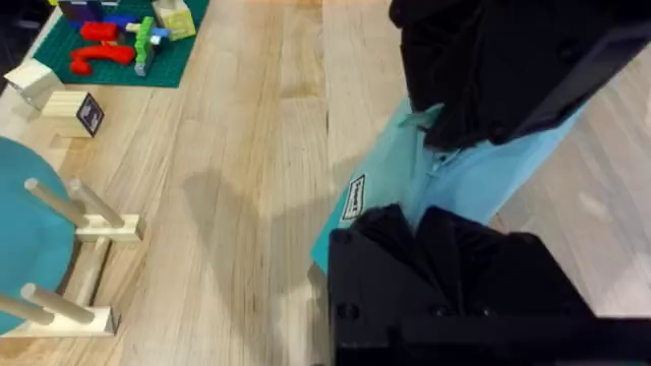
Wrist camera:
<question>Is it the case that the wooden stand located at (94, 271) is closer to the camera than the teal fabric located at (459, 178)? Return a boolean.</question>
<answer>false</answer>
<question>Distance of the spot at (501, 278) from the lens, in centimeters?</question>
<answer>~13.5 centimeters</answer>
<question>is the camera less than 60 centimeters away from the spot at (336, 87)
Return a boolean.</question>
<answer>true</answer>
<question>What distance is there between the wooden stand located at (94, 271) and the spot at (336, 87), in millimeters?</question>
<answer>~260 millimeters</answer>
